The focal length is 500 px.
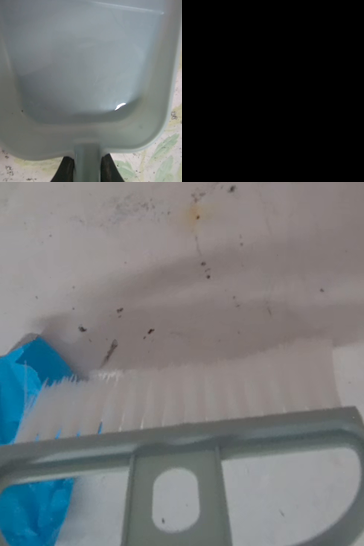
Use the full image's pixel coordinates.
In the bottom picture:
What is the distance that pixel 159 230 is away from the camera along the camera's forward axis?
0.620 feet

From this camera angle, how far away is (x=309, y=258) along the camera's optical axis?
178 mm

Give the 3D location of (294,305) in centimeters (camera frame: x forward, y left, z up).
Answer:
(18.0, -4.0, 2.0)

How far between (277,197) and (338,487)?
0.325ft

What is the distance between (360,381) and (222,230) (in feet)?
0.232

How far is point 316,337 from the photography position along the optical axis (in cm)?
17.8

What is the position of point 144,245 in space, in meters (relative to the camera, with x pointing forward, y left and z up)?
(0.190, 0.014, 0.042)

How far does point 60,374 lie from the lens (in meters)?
0.196

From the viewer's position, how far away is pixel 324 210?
177mm

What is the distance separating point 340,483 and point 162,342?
0.079 m

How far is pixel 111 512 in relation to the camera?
195mm

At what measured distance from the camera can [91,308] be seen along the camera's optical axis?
0.639 ft

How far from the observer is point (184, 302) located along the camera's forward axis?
188 mm

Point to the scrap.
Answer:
[2,425]
